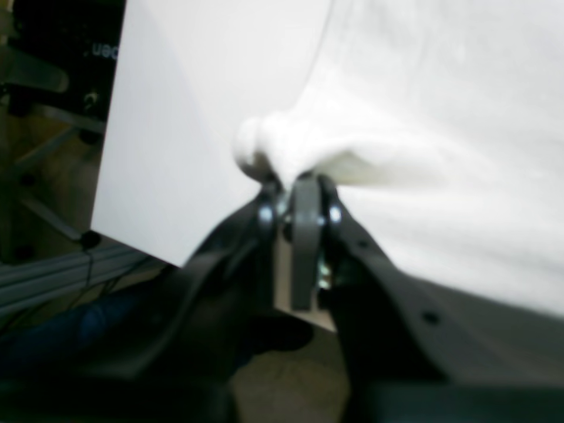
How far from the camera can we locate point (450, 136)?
0.181 m

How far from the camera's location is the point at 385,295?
7.0 cm

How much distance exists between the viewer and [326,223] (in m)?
0.099

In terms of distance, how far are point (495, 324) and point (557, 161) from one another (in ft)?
0.308

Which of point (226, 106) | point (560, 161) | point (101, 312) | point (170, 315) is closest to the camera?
point (170, 315)

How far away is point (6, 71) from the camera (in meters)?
0.757

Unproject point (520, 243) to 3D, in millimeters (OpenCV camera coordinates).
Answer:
(131, 18, 170)

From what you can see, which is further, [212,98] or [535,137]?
[212,98]

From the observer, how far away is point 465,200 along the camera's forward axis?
0.180 metres

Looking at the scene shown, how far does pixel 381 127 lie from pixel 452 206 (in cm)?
6.3

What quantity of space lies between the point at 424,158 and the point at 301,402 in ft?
3.371

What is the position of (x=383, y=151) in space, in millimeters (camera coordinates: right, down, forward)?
(60, -35, 187)

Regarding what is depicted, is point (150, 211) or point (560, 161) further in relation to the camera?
point (150, 211)

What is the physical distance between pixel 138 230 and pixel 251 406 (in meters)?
1.010

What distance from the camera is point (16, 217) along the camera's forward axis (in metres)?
1.351

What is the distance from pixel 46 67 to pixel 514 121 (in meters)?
0.989

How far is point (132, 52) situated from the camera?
0.891 feet

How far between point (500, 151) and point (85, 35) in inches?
37.12

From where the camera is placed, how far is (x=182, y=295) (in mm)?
69

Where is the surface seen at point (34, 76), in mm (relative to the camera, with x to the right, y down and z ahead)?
(-597, -326, 784)

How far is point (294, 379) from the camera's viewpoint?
3.295 feet

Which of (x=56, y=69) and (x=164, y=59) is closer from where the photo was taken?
(x=164, y=59)

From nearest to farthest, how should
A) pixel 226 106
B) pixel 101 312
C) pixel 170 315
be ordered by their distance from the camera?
pixel 170 315
pixel 226 106
pixel 101 312
